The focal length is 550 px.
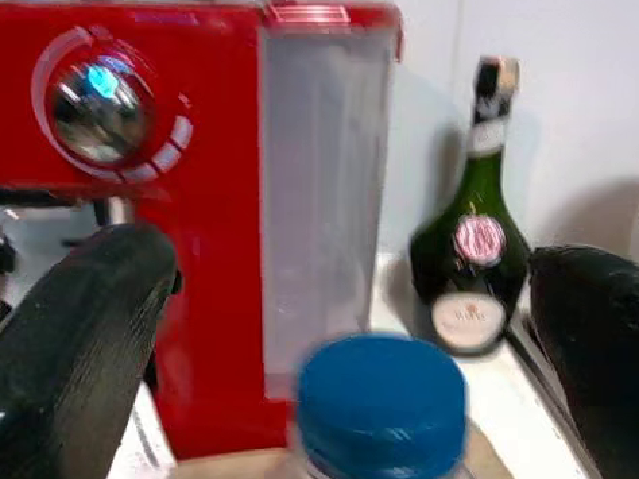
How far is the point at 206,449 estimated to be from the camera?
33.9 centimetres

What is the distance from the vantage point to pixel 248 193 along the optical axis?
278 mm

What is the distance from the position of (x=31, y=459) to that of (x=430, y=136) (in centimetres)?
46.8

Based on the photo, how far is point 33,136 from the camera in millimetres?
258

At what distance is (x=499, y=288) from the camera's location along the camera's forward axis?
1.377 feet

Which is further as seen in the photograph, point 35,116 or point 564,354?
point 35,116

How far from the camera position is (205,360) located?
0.312 meters

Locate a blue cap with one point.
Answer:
[382,406]

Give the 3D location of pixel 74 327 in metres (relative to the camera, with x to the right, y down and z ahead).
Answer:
(-0.029, 0.010, 0.064)

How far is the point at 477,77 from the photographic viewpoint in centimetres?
40.2

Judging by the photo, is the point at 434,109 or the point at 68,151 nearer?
the point at 68,151

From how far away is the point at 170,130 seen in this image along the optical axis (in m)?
0.257

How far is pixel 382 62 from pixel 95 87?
0.485 ft

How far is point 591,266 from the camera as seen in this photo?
8.6cm

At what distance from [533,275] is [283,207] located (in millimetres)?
187

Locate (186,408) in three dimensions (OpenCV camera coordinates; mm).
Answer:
(-78, 98, 324)

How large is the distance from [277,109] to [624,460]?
8.36 inches

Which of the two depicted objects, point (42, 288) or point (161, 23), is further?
point (161, 23)
